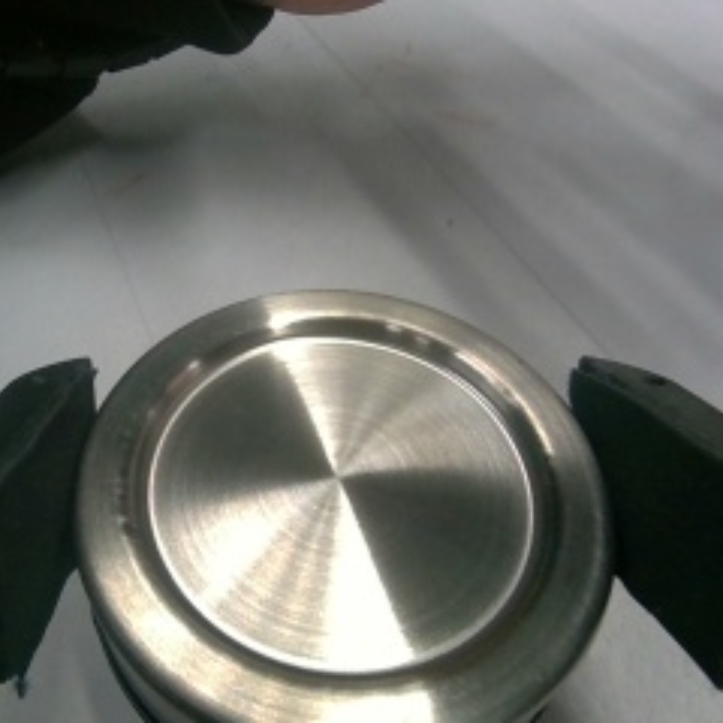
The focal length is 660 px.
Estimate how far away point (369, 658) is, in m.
0.067
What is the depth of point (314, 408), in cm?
8.4
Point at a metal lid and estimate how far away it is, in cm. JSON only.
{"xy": [347, 561], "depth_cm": 7.3}
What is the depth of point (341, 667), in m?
0.066
